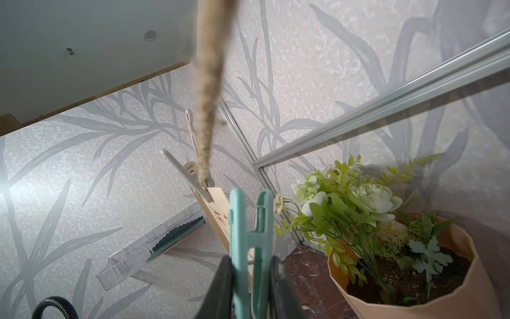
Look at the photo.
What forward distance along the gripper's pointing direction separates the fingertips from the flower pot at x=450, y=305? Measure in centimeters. roughly 5 centimeters
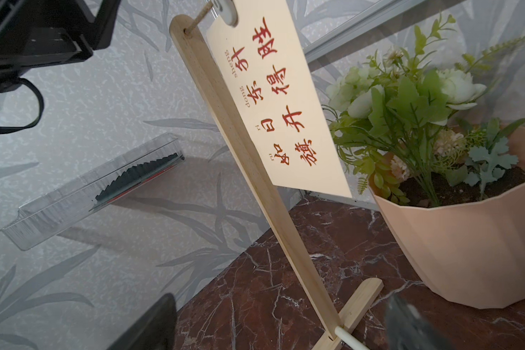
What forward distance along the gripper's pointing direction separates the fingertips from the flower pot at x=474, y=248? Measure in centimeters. roughly 14 centimeters
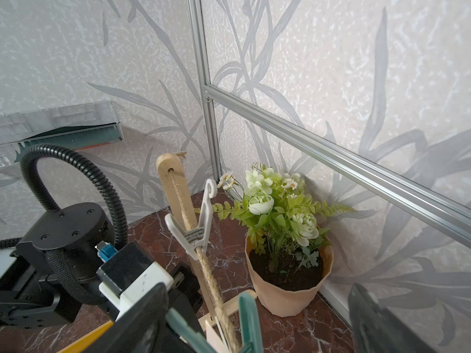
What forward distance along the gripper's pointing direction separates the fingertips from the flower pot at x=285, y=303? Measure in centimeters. roughly 21 centimeters
